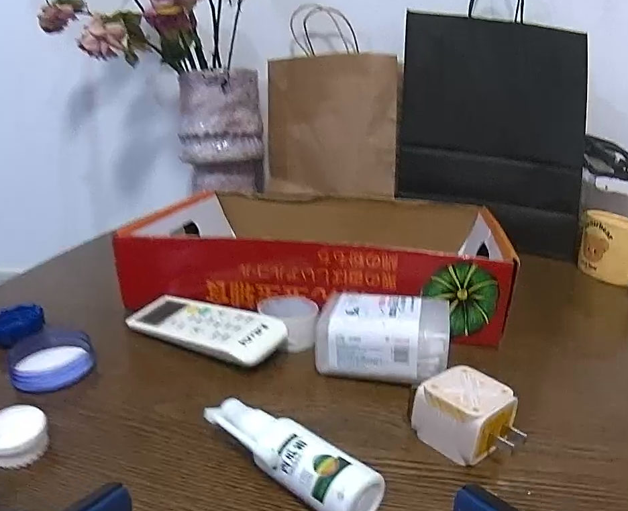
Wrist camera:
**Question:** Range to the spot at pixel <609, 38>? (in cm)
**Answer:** Estimated at 63.5 cm.

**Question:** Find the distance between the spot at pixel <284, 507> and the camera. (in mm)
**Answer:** It's roughly 204 mm from the lens.

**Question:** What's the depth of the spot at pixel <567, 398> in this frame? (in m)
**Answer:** The depth is 0.297 m.

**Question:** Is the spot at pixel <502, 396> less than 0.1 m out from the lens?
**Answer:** no

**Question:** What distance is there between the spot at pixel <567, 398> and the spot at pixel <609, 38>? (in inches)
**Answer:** It comes to 25.1 in.

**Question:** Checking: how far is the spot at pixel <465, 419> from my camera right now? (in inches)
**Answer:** The spot at pixel <465, 419> sits about 8.9 in away.

